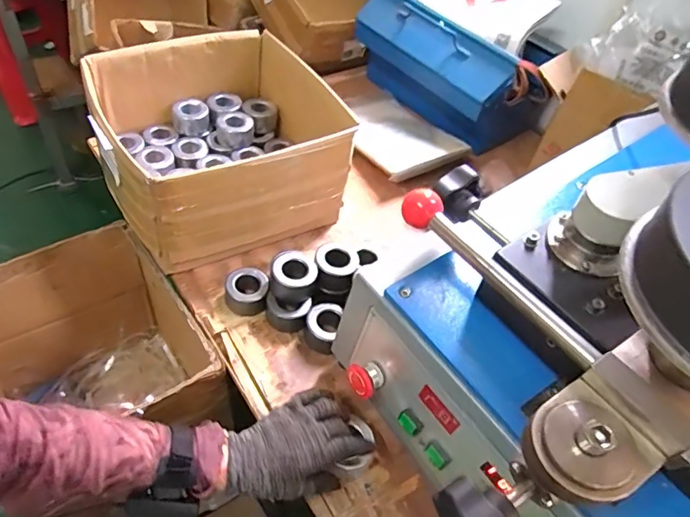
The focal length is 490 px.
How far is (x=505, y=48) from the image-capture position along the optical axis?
89.4 centimetres

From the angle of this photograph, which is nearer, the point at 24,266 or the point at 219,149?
the point at 24,266

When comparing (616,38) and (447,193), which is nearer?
(447,193)

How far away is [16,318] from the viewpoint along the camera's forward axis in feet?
2.33

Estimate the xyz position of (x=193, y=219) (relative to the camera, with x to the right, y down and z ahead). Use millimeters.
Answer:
(-202, -51, 627)

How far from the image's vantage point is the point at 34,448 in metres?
0.35

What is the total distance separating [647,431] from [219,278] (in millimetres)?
545

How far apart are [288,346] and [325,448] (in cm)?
19.0

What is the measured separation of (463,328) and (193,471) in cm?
29.1

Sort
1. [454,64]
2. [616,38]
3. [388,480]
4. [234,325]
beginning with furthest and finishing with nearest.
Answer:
[454,64] > [616,38] > [234,325] > [388,480]

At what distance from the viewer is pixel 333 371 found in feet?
2.07

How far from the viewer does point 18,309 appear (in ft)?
2.31

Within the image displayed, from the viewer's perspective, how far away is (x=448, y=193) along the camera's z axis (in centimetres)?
48.0

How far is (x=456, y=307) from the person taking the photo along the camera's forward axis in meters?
0.49

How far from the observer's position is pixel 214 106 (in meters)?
0.85

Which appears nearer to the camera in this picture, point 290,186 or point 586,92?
point 290,186

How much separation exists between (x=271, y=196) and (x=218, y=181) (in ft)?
0.31

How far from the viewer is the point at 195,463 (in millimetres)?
436

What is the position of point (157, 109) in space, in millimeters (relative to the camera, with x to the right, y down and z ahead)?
(-361, -285, 911)

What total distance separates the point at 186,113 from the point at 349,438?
618mm

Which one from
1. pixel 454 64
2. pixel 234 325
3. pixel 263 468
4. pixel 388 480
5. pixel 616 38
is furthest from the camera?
pixel 454 64

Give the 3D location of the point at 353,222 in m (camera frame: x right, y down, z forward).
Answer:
(0.012, -0.061, 0.829)

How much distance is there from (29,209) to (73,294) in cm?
111.9
